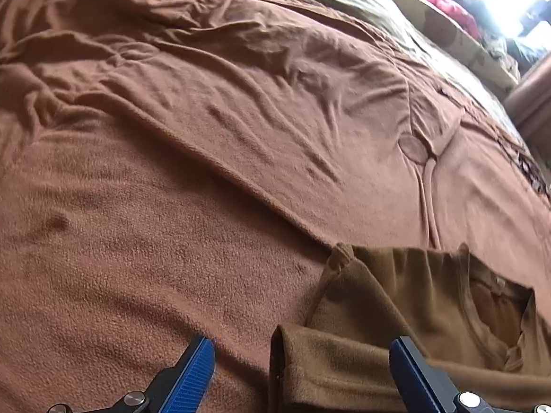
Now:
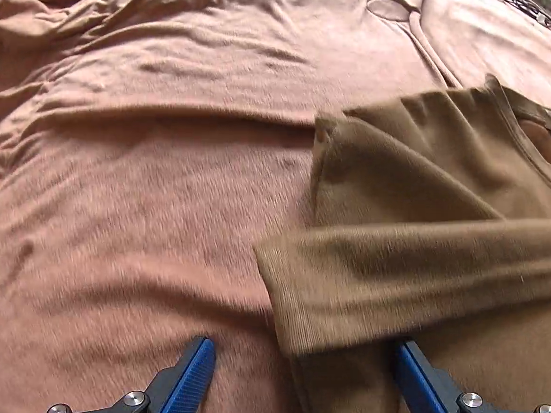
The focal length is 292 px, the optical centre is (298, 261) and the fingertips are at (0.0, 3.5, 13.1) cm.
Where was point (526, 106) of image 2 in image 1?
[482, 272]
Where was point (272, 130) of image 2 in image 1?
[297, 236]
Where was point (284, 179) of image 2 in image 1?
[294, 279]
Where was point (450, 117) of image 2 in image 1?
[420, 272]
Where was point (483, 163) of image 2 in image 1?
[430, 313]
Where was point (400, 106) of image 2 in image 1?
[391, 255]
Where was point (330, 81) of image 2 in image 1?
[348, 207]
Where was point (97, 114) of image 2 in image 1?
[164, 135]
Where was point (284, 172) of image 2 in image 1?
[296, 274]
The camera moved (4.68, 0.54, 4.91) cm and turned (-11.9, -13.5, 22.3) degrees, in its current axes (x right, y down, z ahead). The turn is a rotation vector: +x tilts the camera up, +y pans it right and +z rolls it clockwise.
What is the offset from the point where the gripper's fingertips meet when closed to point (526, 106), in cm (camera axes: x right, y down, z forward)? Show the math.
In image 1: (482, 272)
Lens distortion: too large to triangulate
Depth ≈ 17.2 cm
Right of the camera ≈ 20.2 cm
Down from the camera ≈ -13.8 cm
From the fingertips = (right, down, depth) - fingertips = (20.2, -13.8, 17.2) - (0.0, 3.5, 13.1) = (20.2, -17.3, 4.1) cm
Would closing now pinch that exact spot? no
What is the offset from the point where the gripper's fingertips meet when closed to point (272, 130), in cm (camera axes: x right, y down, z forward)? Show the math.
In image 1: (297, 236)
Lens distortion: small
Without the rotation = (297, 236) rotated by (11.9, 13.5, -22.3) degrees = (344, 161)
Shift in x = 344 - 272 = 72 px
Pixels from centre = 344 - 298 = 46 px
Depth = (focal length · move right - pixels from centre · move ahead) / shift = (292 · 4.68 - 46 · 4.91) / 72 = (1366.56 - 225.86) / 72 = 1140.7 / 72 = 15.8 cm
Right of the camera ≈ -1.6 cm
Down from the camera ≈ -7.6 cm
From the fingertips = (right, down, depth) - fingertips = (-1.6, -7.6, 15.8) - (0.0, 3.5, 13.1) = (-1.6, -11.1, 2.7) cm
Would closing now pinch that exact spot? no
